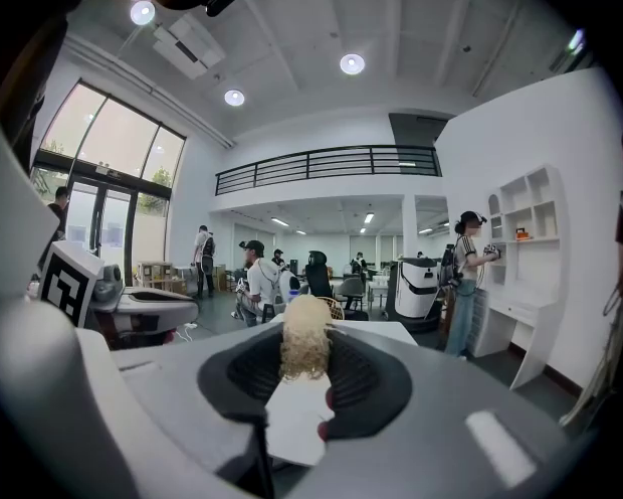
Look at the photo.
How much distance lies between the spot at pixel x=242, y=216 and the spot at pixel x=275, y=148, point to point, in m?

2.796 meters

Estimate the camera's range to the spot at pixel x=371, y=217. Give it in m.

4.496 meters

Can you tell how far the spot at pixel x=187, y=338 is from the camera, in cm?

144.0 centimeters

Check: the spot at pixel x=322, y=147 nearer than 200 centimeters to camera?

no

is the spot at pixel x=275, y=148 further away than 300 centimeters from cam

yes

